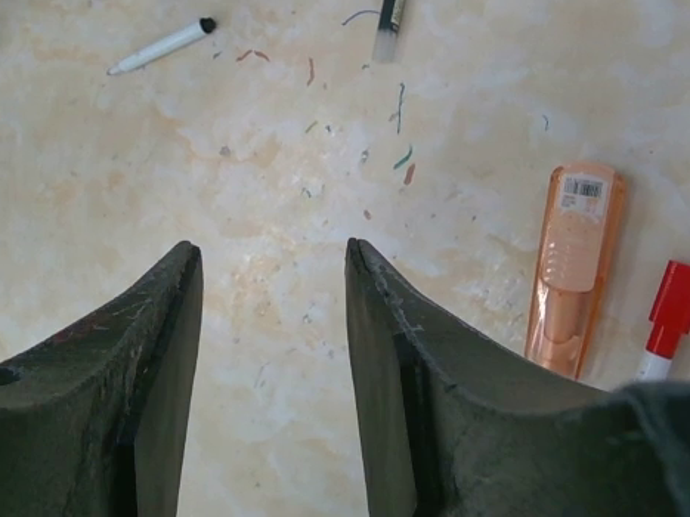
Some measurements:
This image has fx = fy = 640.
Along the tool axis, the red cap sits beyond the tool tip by three centimetres.
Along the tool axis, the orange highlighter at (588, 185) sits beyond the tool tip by seven centimetres.
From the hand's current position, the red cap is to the right.
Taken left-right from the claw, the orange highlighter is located twelve centimetres to the right.
